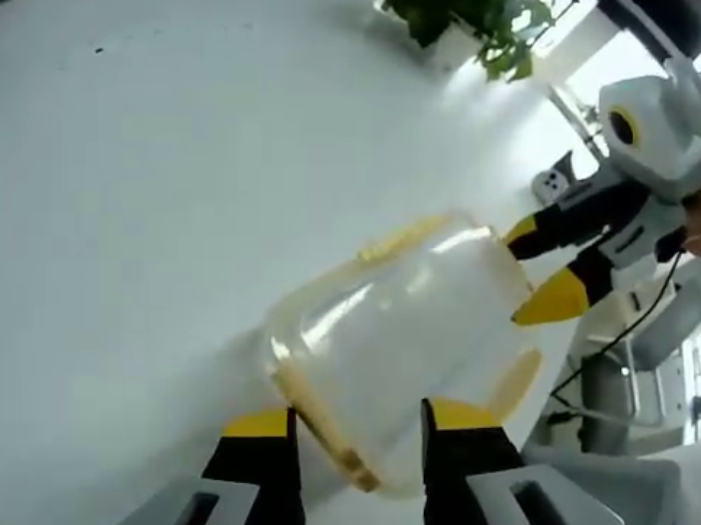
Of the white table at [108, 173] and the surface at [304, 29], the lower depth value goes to the white table at [108, 173].
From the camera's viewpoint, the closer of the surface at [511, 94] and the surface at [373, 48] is the surface at [373, 48].
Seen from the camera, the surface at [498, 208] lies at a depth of 0.369 meters.
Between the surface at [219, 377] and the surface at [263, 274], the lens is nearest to the surface at [219, 377].
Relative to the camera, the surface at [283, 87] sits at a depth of 0.285 meters.
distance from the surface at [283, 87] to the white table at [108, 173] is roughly 0.200 meters
